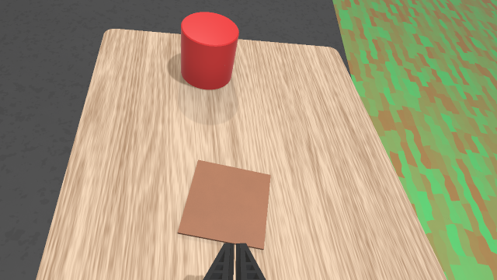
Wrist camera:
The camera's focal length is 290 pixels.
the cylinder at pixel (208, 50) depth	12 in.
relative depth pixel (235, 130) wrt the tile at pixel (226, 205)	2 in.
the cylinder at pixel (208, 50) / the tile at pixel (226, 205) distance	6 in.
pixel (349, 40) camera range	88 in.
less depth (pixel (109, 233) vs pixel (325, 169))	Pixel (109, 233).
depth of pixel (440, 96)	79 in.
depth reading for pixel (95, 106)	12 in.
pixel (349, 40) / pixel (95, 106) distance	89 in.
